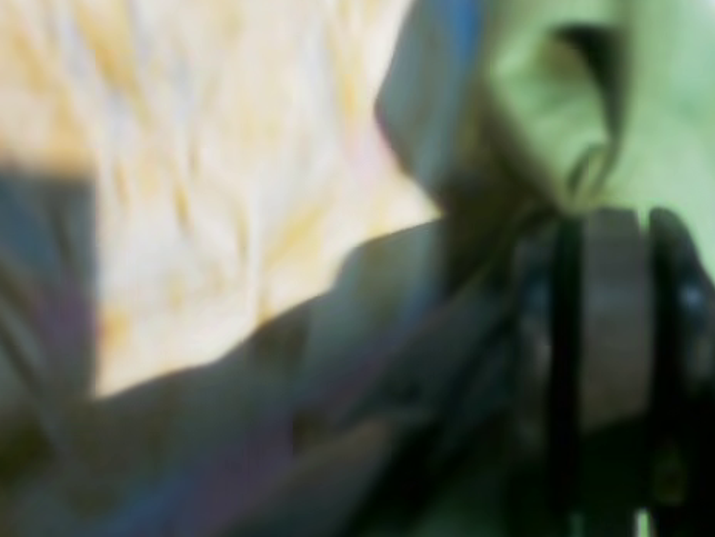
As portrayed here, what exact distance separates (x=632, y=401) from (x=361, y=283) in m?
0.052

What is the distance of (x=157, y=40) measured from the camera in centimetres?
12.7

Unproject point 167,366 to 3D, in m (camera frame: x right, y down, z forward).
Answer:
(-0.025, 0.014, 0.127)

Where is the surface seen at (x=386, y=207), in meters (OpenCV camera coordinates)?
(0.005, -0.009, 0.133)

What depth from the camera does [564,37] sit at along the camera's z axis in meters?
0.129

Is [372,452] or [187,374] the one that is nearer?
[372,452]

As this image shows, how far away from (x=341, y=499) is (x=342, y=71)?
0.245 ft

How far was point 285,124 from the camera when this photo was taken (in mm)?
130

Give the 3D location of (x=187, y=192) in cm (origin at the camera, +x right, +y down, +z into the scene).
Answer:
(-2.2, -1.0, 12.8)

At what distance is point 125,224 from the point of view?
0.414 ft

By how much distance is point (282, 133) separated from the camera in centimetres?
13.0

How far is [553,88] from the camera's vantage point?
0.421 ft

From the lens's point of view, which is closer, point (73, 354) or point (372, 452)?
point (372, 452)

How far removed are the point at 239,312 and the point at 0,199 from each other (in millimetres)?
31

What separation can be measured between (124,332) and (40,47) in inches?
1.49

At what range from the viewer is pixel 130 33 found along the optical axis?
0.414 ft

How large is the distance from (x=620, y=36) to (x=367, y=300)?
5.6 centimetres

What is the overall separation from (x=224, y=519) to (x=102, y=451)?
0.018m

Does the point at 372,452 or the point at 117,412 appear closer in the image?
the point at 372,452

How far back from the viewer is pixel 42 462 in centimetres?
12.4

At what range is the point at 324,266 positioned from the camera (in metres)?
0.131
